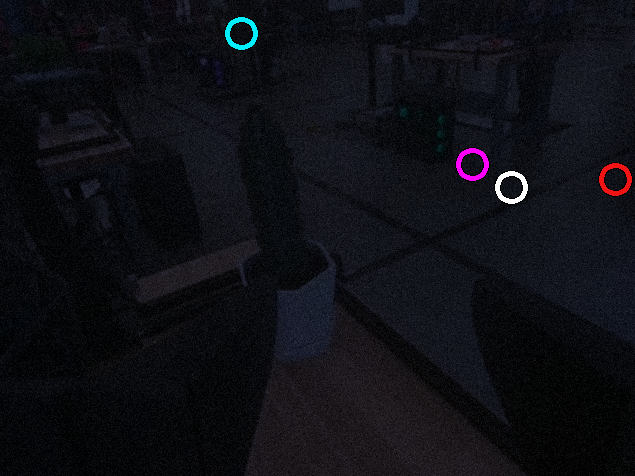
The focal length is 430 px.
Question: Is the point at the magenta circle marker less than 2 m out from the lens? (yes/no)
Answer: No.

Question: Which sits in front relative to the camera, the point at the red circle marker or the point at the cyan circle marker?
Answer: point at the red circle marker

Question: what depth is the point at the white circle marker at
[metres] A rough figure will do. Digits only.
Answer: 3.0

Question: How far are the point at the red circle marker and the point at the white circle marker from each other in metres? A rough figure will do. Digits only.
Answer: 0.7

